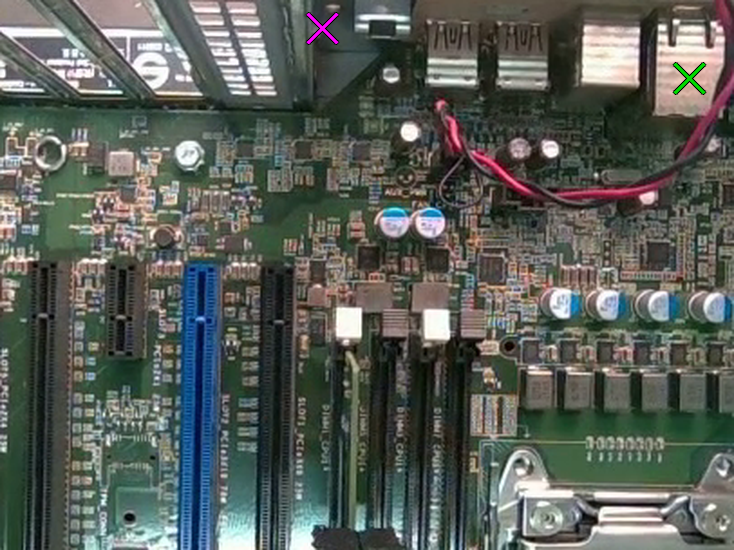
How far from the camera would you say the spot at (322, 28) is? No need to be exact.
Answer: 18 cm.
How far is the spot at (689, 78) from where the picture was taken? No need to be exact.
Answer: 17 cm.
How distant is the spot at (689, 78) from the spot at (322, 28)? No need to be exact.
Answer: 9 cm.
